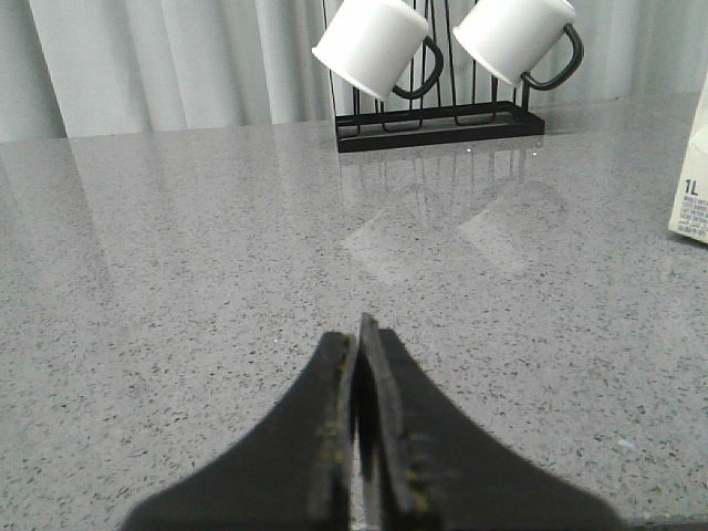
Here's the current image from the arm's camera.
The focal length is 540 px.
measured depth of the spot at pixel [394, 75]	54 centimetres
sensor-to-milk seen at [690, 199] distance	32 centimetres
depth at the spot at pixel [281, 56]	72 centimetres
